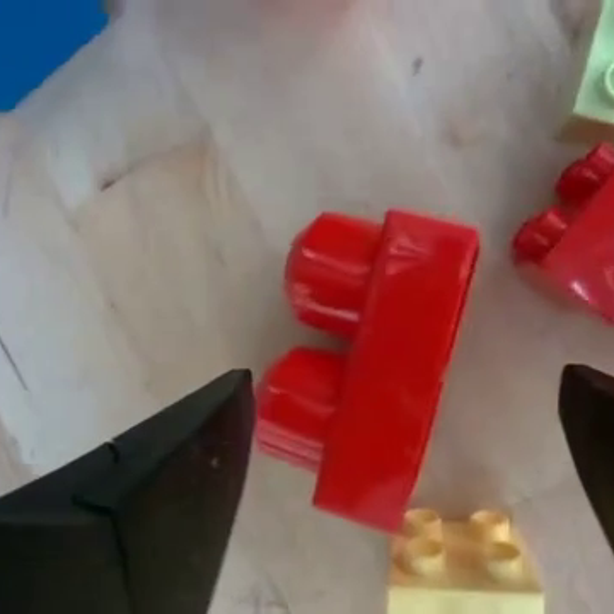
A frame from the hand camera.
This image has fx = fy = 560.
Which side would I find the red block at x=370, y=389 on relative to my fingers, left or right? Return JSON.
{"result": "left"}
